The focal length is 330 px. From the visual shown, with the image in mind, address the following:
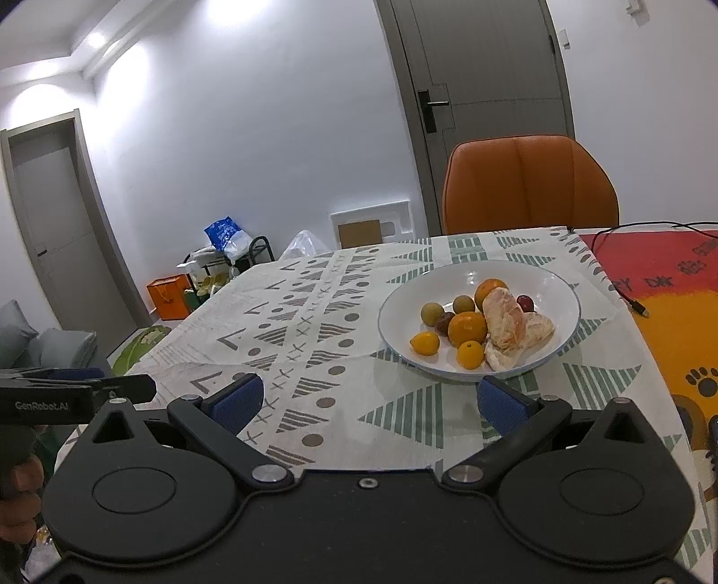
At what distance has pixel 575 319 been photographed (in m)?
0.264

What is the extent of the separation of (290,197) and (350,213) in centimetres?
39.4

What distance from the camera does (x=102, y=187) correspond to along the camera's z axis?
6.551 feet

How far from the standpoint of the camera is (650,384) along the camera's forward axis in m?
0.200

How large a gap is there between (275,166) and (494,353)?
1.890 meters

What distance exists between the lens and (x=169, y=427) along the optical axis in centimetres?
7.2

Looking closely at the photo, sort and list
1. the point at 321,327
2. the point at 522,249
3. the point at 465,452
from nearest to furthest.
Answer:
1. the point at 465,452
2. the point at 321,327
3. the point at 522,249

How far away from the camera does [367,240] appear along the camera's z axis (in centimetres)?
188.1

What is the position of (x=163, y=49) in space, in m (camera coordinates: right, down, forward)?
(-1.433, -1.725, 1.514)

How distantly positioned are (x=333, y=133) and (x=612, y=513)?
1909 millimetres

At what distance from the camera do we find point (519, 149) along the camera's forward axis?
76.5cm

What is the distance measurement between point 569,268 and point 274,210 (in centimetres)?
186.1

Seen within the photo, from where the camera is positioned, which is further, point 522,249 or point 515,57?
point 515,57

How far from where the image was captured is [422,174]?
169.1 centimetres

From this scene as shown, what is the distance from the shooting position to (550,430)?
0.066 m

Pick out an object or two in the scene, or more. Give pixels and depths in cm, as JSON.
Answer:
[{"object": "white bowl", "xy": [561, 288], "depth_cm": 31.5}, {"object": "fruits", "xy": [469, 326], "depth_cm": 30.5}]

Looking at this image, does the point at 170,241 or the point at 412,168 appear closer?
the point at 412,168

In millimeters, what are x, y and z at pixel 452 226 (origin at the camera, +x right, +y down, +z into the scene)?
(194, -165, 756)
